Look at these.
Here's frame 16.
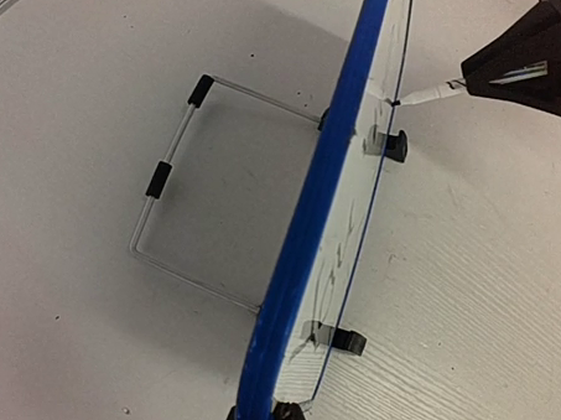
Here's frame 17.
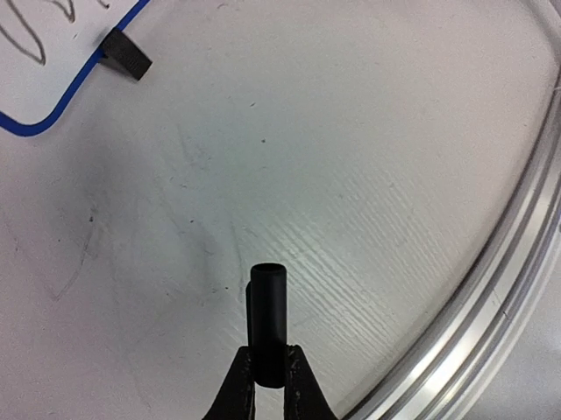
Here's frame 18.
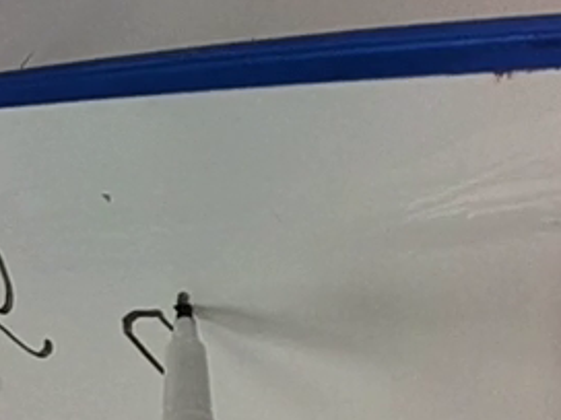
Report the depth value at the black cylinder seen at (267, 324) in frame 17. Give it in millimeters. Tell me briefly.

About 87mm.

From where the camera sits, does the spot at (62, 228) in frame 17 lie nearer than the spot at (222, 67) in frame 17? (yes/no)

Yes

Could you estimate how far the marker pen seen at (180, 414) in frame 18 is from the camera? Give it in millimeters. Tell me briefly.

112mm.

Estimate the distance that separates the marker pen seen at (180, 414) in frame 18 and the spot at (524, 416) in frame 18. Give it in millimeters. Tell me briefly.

That's roughly 68mm.

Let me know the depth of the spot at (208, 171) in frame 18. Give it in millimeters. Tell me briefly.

Roughly 117mm.

